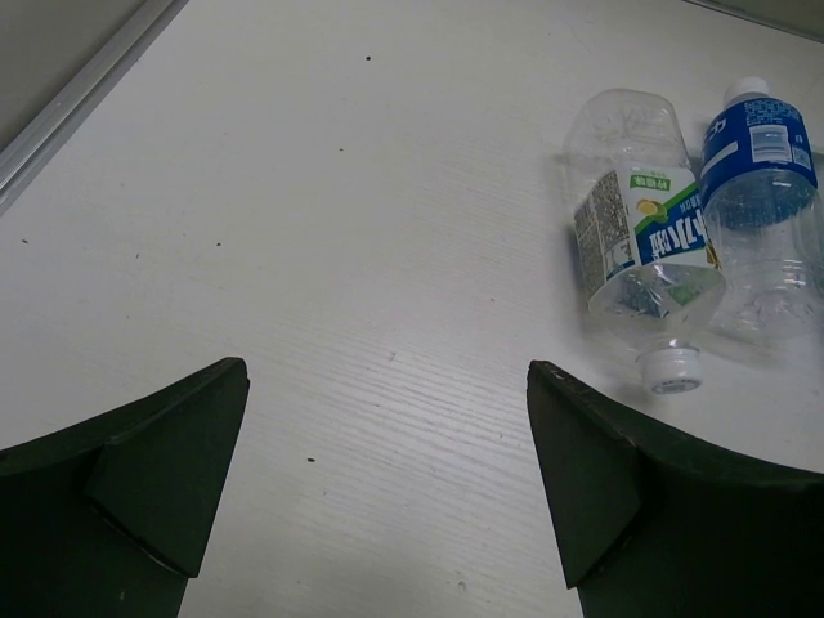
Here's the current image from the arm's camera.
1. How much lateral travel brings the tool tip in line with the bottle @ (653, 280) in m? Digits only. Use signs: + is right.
0.140
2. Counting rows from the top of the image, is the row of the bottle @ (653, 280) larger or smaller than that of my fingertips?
smaller
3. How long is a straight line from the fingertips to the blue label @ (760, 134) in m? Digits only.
0.329
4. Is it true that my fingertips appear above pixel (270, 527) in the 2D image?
yes
